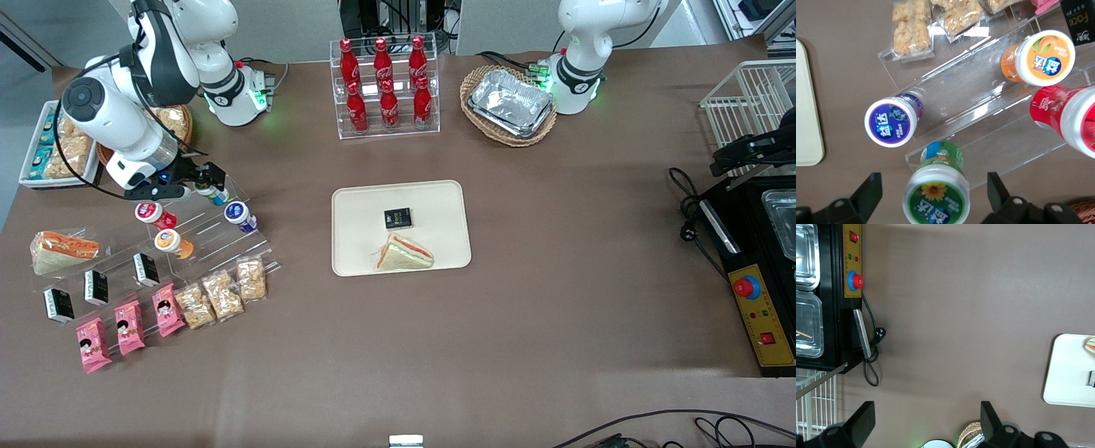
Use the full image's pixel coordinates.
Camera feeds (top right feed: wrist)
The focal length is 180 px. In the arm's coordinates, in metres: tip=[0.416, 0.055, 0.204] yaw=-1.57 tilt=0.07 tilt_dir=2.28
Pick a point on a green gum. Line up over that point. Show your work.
Green gum: pixel (937, 194)
Spot straight below the gripper: (936, 173)
Error right in the picture ≈ 0.002 m
Error up in the picture ≈ -0.008 m
Picture right, in the arm's axes = (cos(yaw), sin(yaw)) = (cos(-1.57), sin(-1.57)) = (0.001, -1.000)
Picture up, in the arm's axes = (-sin(yaw), cos(yaw)) = (1.000, 0.001)
Move = error right × picture right + error up × picture up = 0.002 × (0.001, -1.000) + (-0.008) × (1.000, 0.001) = (-0.008, -0.002) m
Target = tip + move = (0.416, 0.055) + (-0.008, -0.002) = (0.408, 0.053) m
Length of the move = √((-0.008)² + (-0.002)²) = 0.008 m
Already lined up (within 0.02 m)? 0.008 < 0.02, so yes
